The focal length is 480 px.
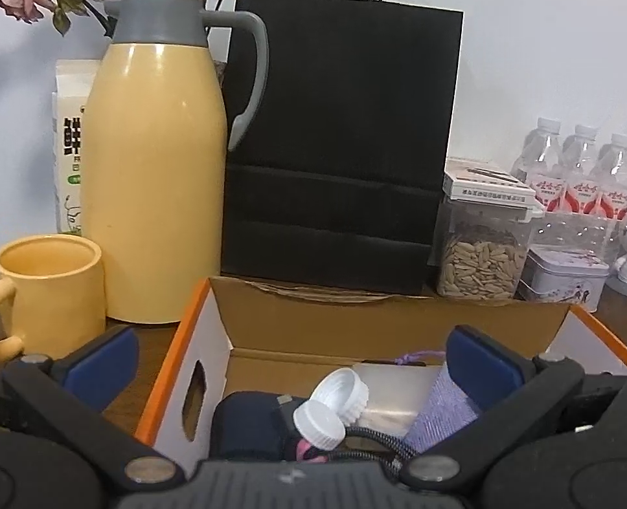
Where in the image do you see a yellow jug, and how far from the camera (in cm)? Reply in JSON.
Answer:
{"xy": [151, 165], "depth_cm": 37.9}

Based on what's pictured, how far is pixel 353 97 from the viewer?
50.2cm

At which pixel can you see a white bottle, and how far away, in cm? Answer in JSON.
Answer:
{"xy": [328, 415], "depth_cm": 25.7}

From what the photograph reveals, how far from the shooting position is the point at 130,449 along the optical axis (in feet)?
0.21

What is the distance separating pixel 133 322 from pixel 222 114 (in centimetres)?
20.6

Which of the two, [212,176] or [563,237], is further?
[563,237]

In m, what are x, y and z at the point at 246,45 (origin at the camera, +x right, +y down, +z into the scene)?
(-0.073, -0.228, 0.492)

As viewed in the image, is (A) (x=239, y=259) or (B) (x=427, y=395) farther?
(A) (x=239, y=259)

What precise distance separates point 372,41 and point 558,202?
12.98 inches

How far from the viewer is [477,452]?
67 mm

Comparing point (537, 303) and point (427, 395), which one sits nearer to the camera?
point (427, 395)

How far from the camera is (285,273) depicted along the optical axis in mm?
563

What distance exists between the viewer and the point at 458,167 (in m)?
0.55

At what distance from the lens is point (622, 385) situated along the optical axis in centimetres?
8.6

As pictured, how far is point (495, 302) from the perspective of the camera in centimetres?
39.4

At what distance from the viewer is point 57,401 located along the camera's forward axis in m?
0.08

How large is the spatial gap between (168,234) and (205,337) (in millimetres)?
117

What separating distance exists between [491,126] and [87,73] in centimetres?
51.1

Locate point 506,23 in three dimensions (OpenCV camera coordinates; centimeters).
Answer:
(26.4, -30.4, 56.0)

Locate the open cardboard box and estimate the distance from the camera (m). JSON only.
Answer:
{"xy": [387, 318], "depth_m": 0.392}
